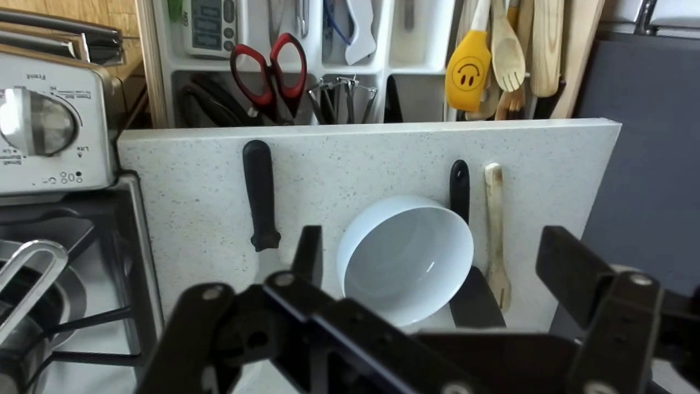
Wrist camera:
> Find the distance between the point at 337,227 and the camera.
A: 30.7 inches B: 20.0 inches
B
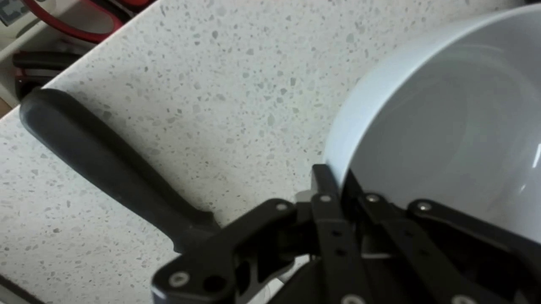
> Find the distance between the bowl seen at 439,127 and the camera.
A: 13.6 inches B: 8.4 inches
B
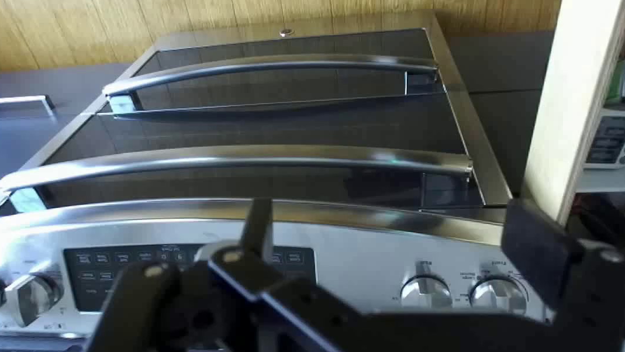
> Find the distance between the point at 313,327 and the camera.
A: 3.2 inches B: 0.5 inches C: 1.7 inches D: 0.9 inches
A
